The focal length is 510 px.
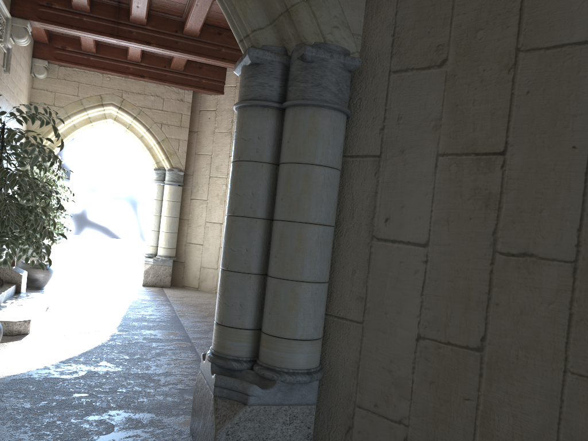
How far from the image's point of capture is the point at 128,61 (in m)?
7.08

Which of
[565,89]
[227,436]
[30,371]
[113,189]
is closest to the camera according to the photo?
[565,89]

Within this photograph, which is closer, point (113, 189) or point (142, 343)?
point (142, 343)

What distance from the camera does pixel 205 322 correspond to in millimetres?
5228

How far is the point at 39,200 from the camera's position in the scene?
328 centimetres

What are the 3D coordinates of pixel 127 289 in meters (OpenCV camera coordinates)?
(-2.29, 0.62, 6.97)

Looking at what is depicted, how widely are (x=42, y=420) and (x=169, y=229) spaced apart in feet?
17.2

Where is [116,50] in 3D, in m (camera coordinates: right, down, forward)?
(-2.45, -2.68, 7.02)

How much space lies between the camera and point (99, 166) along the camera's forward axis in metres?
8.90

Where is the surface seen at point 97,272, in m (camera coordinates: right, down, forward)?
(-3.28, 0.47, 8.52)

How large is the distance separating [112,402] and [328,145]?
1.82m

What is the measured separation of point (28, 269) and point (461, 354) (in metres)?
5.61

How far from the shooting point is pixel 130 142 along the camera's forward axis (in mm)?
9047

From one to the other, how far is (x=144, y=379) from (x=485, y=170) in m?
2.40

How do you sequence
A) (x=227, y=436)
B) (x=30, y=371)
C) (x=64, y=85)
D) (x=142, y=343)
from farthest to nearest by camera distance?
(x=64, y=85) → (x=142, y=343) → (x=30, y=371) → (x=227, y=436)

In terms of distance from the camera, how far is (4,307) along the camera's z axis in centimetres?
433

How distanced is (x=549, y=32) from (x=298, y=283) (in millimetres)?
1221

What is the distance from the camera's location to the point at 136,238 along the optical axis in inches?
361

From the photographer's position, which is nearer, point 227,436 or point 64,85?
point 227,436

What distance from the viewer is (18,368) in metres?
3.12

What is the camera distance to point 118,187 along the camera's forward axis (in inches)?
355

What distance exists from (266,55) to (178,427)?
1.78m

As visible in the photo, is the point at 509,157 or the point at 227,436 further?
the point at 227,436
